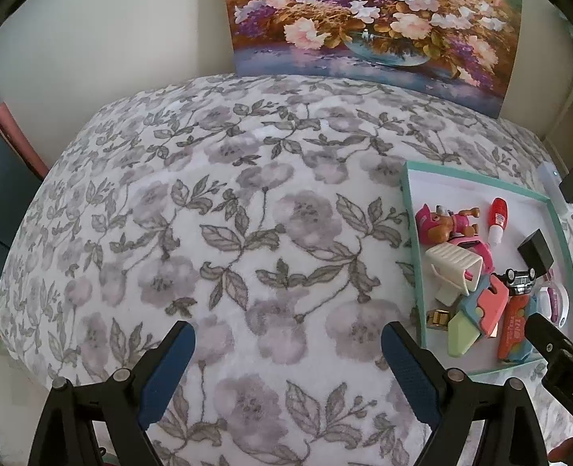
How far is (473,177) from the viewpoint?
24.5cm

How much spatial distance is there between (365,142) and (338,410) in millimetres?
317

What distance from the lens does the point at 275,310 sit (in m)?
0.212

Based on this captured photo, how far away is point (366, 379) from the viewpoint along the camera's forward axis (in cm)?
17.4

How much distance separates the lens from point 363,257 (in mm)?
231

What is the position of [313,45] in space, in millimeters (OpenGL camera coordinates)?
(52, 371, -377)

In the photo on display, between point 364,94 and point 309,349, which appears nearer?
point 309,349

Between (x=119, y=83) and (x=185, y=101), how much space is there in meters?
0.363

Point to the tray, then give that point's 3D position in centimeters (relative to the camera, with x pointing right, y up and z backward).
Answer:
(407, 205), at (13.0, 3.2, -24.2)

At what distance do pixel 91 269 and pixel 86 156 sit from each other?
0.334 m

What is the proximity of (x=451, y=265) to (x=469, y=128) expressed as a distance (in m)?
0.343

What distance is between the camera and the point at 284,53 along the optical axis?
1.315 ft

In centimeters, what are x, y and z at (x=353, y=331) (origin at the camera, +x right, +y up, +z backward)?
(5.9, -8.5, -19.6)

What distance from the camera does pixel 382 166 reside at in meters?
0.287

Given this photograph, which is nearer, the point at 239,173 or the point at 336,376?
the point at 336,376

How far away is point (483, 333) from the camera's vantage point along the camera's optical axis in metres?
0.139

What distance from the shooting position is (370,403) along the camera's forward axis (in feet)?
0.532

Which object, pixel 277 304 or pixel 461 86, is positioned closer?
pixel 277 304
